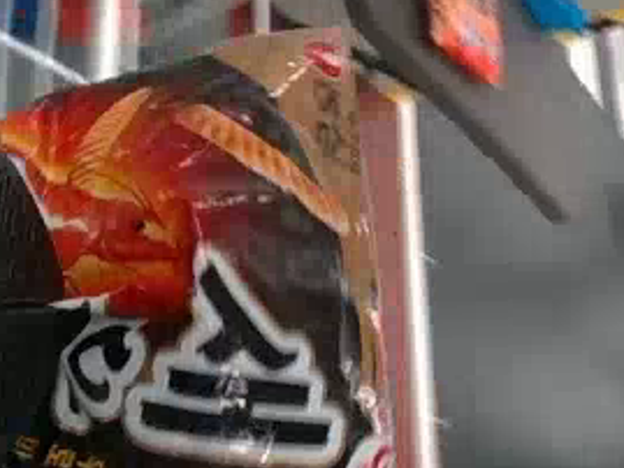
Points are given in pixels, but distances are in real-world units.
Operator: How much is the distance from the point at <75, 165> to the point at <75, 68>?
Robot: Straight line: 27.3 centimetres.
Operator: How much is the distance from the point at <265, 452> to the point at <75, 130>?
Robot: Straight line: 8.2 centimetres.
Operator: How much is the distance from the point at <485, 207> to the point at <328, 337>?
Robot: Straight line: 327.1 centimetres.
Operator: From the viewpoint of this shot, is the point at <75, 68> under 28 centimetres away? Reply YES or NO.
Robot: NO.
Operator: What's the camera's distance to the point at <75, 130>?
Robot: Maybe 20.3 centimetres.
